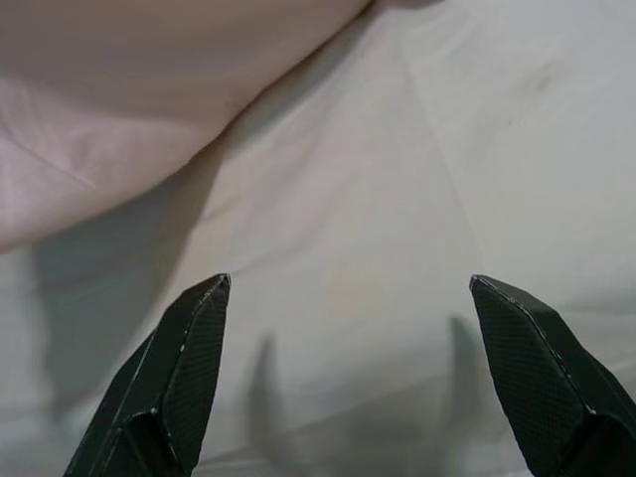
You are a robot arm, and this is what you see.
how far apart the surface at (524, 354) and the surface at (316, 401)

Around 111 millimetres

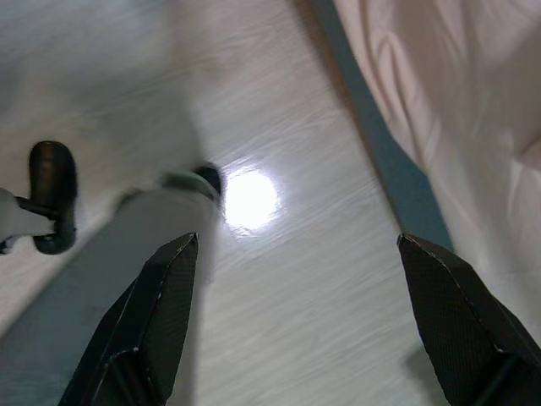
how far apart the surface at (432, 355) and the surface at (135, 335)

Around 73 millimetres

